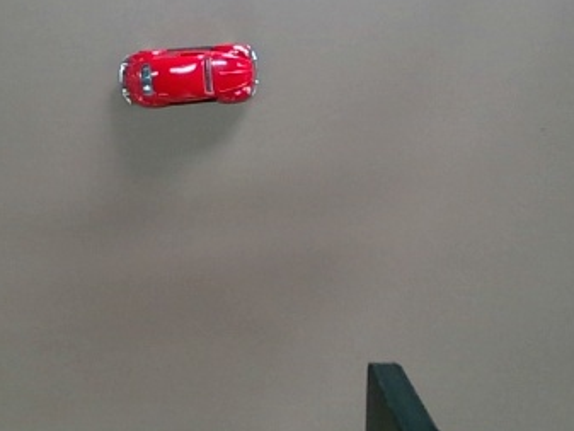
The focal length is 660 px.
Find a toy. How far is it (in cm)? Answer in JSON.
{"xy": [171, 77], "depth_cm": 51.9}
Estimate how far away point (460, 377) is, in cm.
59.5
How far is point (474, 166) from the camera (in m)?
0.570
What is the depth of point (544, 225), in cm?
57.8
